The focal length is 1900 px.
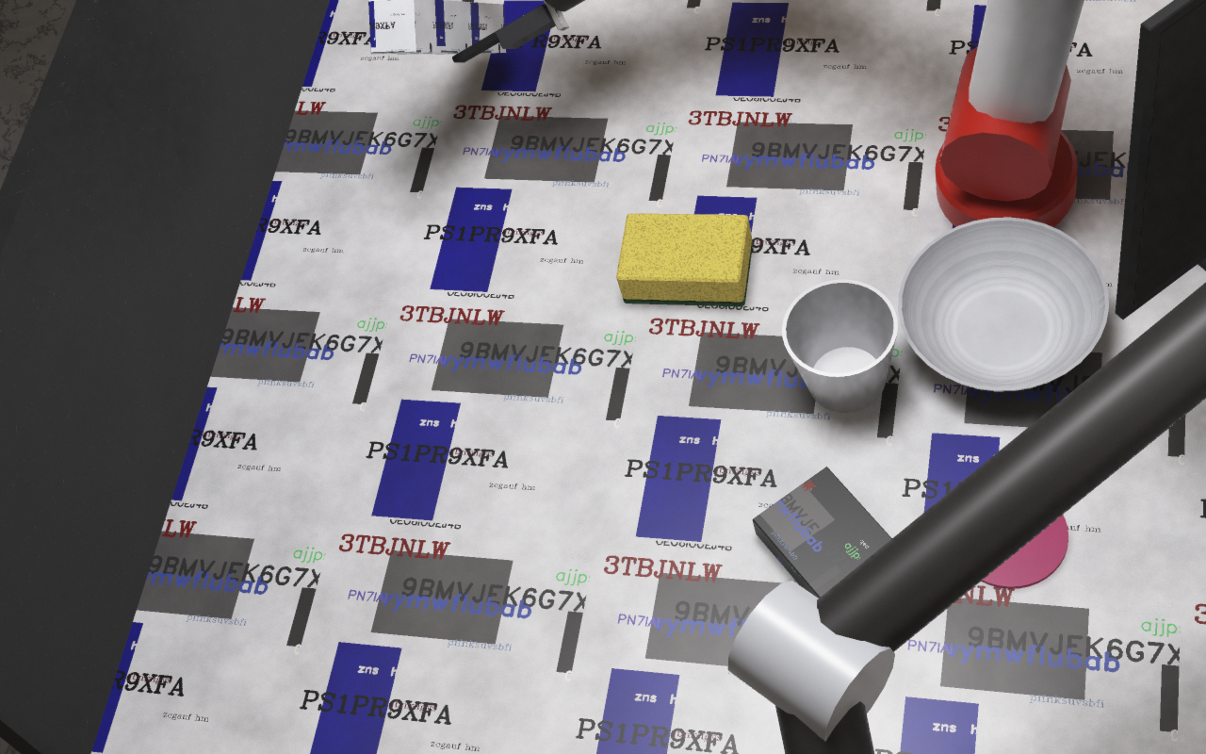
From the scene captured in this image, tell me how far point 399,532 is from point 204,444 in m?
0.20

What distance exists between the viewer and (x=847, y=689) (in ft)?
3.64

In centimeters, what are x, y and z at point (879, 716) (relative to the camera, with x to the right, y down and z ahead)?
(20.1, 24.7, 138.4)

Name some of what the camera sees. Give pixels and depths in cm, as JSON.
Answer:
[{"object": "sponge", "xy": [685, 259], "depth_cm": 157.5}, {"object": "cup", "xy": [841, 342], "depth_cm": 154.2}]

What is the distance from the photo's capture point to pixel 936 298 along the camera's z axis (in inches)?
60.72

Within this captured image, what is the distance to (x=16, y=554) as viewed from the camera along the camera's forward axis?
1360 mm

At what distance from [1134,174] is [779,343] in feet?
1.34

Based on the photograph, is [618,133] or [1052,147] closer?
[1052,147]

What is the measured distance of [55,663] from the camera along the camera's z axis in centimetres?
142.1

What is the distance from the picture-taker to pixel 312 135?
1.77 meters

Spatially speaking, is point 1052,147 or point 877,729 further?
point 1052,147

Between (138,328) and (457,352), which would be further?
(457,352)

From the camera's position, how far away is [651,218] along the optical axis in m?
1.60

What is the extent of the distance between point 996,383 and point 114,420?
69.0 centimetres

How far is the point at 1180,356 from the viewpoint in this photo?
1.11 meters

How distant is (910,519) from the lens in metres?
1.46

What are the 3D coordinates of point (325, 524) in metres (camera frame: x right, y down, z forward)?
(-0.226, 0.120, 1.552)

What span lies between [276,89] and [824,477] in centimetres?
64.8
